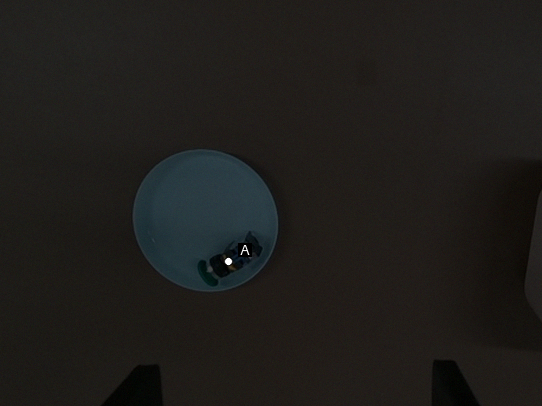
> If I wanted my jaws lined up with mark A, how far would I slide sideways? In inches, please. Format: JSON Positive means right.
{"right_in": -4.5}
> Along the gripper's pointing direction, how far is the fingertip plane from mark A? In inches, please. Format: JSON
{"estimate_in": 15.8}
